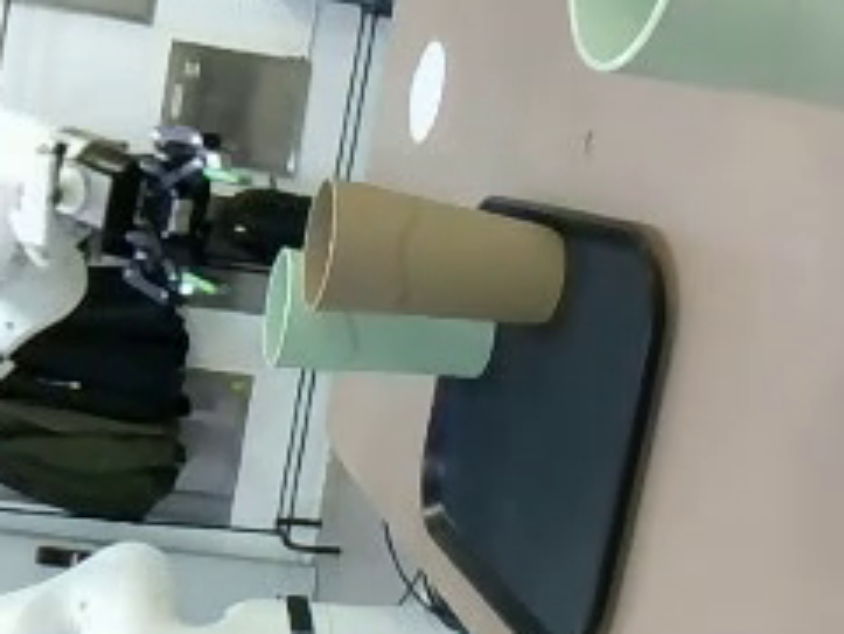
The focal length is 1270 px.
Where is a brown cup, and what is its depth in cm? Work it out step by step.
Position in the image: (390, 253)
Edges: (431, 317), (438, 205)
Apparent span = √((438 − 431)² + (317 − 205)²) = 112 px
Actual span ≈ 7.0 cm
Distance from the camera = focal length × actual span / apparent span = 1270 × 7.0 / 112 = 79.4 cm
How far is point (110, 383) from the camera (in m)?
4.317
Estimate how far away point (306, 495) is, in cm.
485.6
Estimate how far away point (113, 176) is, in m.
1.054
